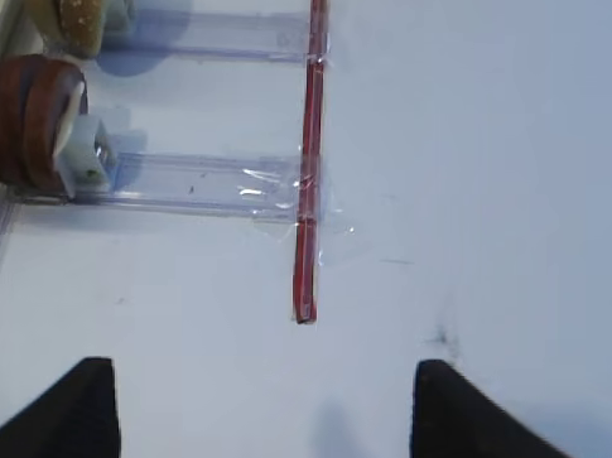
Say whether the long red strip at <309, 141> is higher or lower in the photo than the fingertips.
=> higher
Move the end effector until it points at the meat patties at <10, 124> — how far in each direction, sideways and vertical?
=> left by 0.119 m, up by 0.015 m
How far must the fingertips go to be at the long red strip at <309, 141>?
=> approx. 0.258 m
